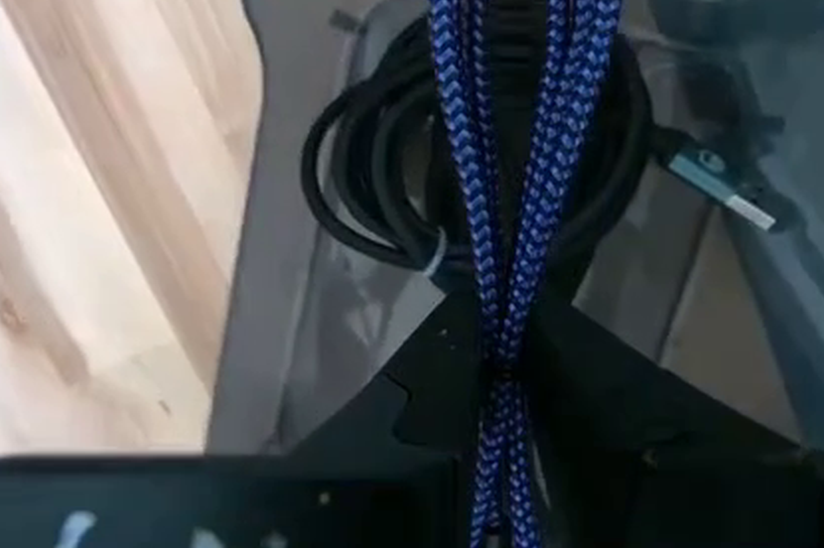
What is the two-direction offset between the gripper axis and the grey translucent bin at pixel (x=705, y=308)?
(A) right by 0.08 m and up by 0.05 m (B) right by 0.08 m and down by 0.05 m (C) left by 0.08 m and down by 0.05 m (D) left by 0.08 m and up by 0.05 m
(B)
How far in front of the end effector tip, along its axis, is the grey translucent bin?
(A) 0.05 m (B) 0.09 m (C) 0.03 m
(B)
